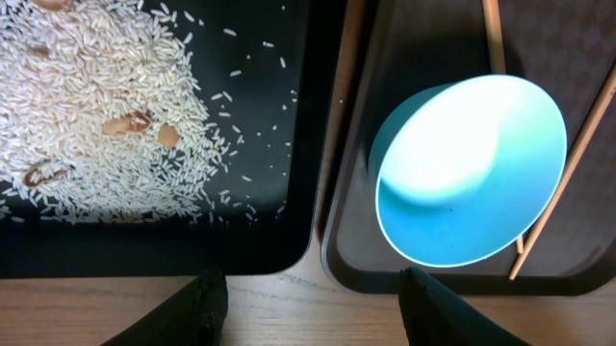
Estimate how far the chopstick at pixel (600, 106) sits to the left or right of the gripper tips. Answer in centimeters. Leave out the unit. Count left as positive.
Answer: -21.4
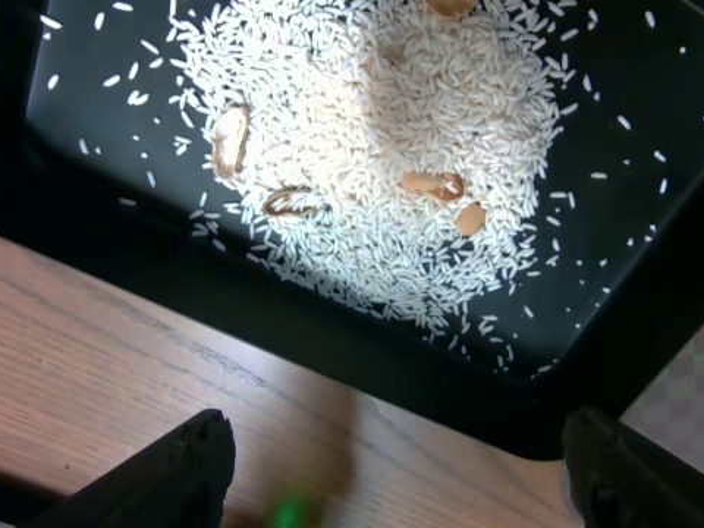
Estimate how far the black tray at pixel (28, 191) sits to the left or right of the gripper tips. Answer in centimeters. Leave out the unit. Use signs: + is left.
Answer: +14.0
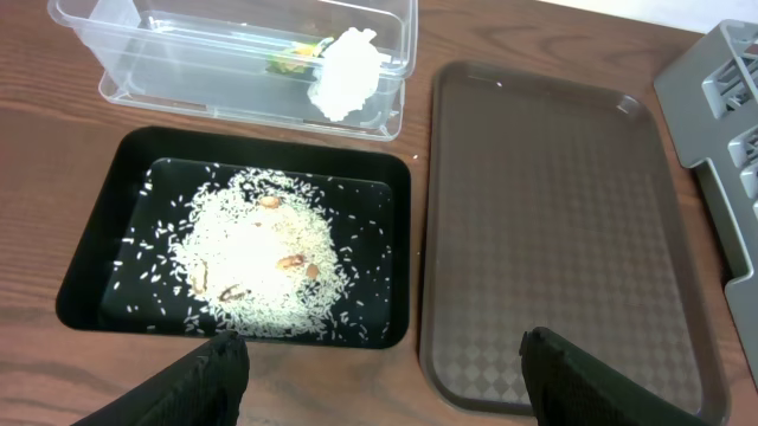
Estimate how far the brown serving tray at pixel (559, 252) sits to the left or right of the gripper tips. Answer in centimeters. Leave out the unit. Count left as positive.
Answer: -19.1
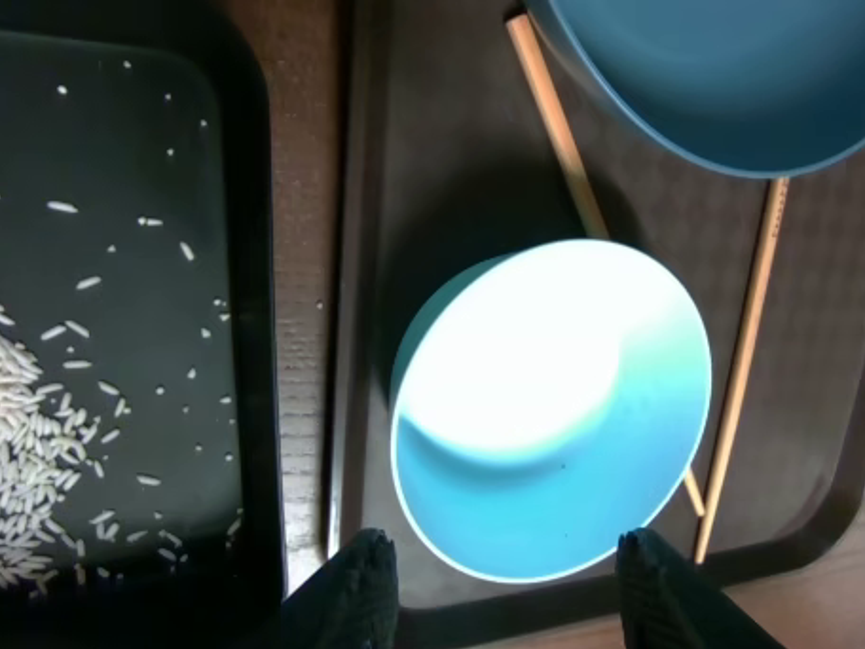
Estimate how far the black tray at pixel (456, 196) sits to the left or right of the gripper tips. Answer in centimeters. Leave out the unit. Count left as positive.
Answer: +1.5
